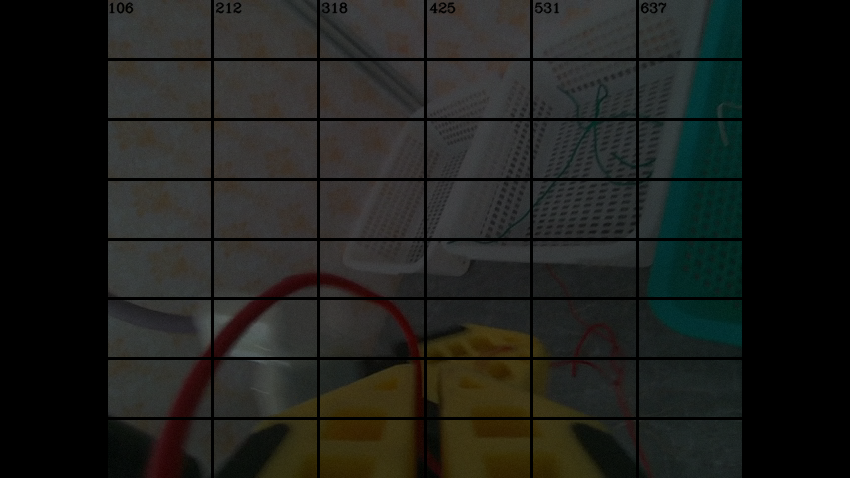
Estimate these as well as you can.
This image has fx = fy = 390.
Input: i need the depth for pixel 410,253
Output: Looks like 73.4 centimeters.
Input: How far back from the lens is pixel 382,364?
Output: It's 17.9 centimeters away.
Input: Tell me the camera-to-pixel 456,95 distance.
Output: I'd say 68.5 centimeters.
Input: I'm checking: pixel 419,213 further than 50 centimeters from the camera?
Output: Yep.
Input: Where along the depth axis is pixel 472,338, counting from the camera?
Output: Its depth is about 19.1 centimeters.
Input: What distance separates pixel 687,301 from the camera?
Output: Somewhere near 27.7 centimeters.
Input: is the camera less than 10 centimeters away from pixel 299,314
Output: Nope.
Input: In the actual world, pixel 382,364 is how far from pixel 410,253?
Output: About 55.5 centimeters.
